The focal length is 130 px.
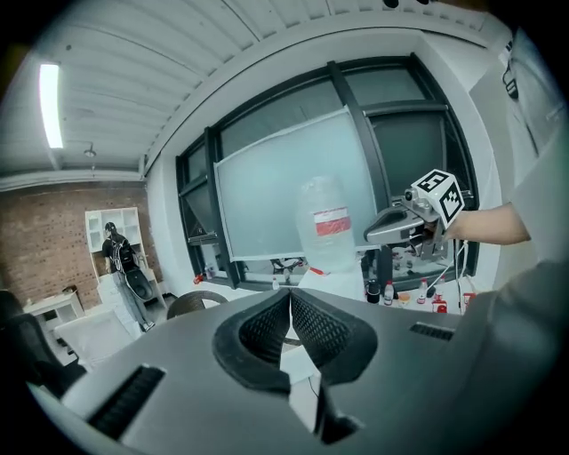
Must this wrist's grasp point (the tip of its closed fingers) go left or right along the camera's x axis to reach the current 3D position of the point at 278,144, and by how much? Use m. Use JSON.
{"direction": "left", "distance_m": 0.085}

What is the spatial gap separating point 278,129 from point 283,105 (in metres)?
0.306

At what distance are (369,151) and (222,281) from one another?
2.234 meters

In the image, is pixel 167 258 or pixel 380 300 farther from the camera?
pixel 167 258

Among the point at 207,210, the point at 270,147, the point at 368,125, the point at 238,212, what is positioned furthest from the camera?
the point at 207,210

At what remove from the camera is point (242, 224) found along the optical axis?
149.4cm

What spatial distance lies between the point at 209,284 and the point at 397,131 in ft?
9.345

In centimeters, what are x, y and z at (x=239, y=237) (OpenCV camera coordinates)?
(-55.9, 15.0, 154.1)

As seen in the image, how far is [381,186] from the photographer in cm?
84.8

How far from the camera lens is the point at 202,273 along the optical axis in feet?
6.471

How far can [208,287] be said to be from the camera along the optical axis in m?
1.671

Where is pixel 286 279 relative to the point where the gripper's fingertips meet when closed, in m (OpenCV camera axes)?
(-0.007, 0.591, 1.410)

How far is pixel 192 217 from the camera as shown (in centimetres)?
189.6

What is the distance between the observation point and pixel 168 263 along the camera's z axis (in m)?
1.832

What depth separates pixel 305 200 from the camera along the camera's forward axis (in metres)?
0.560

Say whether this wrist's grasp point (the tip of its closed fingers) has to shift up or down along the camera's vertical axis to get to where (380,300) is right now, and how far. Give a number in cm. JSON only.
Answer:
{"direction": "down", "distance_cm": 54.6}

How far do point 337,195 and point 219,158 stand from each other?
1.682 meters

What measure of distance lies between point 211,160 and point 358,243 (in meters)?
1.911

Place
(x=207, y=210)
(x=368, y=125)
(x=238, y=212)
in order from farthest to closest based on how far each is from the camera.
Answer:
(x=207, y=210), (x=238, y=212), (x=368, y=125)

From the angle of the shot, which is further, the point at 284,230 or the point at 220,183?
the point at 220,183

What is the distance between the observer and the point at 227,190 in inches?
59.80

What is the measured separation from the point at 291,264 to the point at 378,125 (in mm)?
1618

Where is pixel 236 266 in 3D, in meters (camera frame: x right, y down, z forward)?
(-0.652, 0.540, 1.660)

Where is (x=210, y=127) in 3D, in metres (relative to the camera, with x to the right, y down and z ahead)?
(-1.045, -1.341, 1.451)

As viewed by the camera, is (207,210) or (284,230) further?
(207,210)

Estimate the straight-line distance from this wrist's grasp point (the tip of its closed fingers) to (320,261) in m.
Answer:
0.535

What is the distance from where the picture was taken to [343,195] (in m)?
0.557
